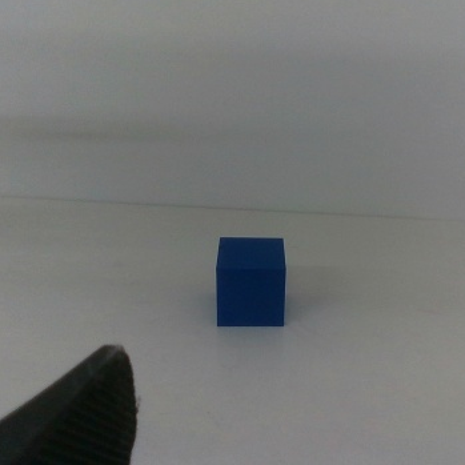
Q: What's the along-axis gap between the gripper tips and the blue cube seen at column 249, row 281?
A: 29cm
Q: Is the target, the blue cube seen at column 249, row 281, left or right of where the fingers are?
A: left
